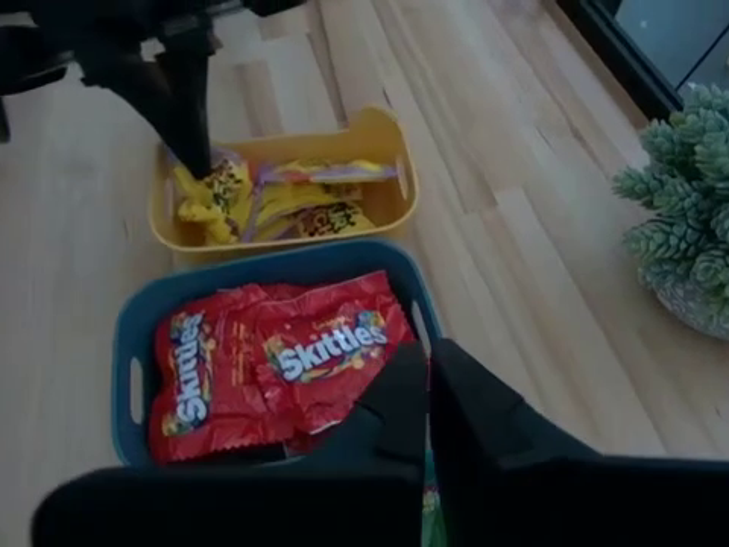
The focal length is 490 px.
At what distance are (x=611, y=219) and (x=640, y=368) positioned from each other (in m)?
0.112

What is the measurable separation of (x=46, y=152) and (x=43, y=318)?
0.148 metres

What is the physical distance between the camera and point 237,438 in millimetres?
223

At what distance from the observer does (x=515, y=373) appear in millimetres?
293

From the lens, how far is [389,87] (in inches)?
16.66

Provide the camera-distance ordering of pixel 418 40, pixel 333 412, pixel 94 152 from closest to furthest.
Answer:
pixel 333 412 → pixel 94 152 → pixel 418 40

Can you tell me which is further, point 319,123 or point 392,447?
point 319,123

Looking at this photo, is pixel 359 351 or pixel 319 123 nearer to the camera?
pixel 359 351

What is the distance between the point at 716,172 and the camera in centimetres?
22.5

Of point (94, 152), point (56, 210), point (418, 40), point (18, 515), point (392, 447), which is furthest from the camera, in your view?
point (418, 40)

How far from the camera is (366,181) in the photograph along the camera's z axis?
0.323m

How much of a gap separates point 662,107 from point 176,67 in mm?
360

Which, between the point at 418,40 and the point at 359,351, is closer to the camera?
the point at 359,351

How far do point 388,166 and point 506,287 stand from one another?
11.1 centimetres

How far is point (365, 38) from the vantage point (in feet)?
1.501

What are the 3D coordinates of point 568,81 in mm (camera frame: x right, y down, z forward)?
(178, -167, 429)

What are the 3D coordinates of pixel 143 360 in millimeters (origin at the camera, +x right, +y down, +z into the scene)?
(-113, 45, 252)

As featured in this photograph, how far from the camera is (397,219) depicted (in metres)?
0.318

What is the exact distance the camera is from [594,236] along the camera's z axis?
0.345m

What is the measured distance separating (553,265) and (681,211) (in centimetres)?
9.7

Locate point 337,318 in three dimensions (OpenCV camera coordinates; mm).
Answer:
(-13, 22, 247)

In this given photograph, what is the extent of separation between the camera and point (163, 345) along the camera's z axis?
0.831 ft

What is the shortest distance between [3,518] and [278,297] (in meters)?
0.181
